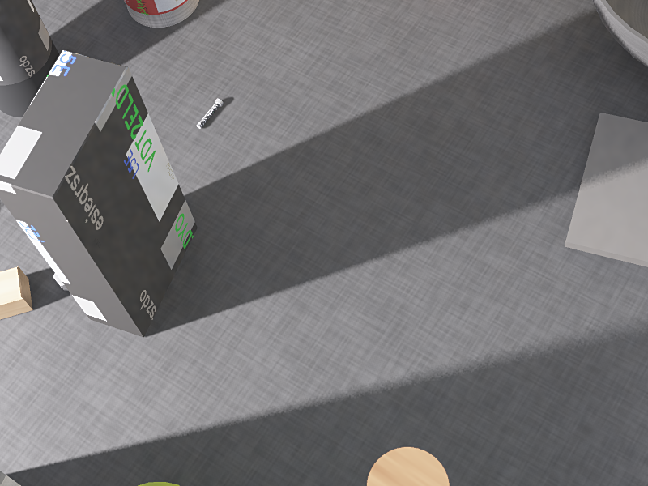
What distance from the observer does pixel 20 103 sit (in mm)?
743

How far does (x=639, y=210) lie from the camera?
66.3 centimetres

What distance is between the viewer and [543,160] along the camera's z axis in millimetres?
696

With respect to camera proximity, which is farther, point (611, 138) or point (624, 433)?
point (611, 138)

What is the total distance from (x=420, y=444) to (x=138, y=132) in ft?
0.82

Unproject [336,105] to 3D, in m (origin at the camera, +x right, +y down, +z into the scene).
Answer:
(0.009, -0.100, 0.735)

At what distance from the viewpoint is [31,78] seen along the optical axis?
726 mm

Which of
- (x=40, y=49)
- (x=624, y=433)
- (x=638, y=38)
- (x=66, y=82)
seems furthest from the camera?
(x=40, y=49)

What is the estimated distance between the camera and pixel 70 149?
1.702 feet

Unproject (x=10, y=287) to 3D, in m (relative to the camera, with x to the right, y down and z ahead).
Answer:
(-0.207, 0.030, 0.667)

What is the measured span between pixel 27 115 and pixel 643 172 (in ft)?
1.30

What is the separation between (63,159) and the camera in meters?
0.52

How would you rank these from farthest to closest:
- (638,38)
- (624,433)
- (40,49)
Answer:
(40,49), (638,38), (624,433)

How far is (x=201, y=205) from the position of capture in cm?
70.7

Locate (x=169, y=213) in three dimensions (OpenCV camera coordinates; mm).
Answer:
(-99, -19, 646)

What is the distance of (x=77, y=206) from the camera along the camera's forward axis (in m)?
0.53

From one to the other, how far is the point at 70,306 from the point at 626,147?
1.282 feet

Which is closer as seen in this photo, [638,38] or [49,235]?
[49,235]

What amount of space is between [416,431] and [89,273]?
0.22m

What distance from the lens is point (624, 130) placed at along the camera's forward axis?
2.274 ft

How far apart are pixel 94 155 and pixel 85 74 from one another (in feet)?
0.15

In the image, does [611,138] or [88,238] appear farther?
[611,138]

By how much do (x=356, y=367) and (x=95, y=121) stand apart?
8.99 inches
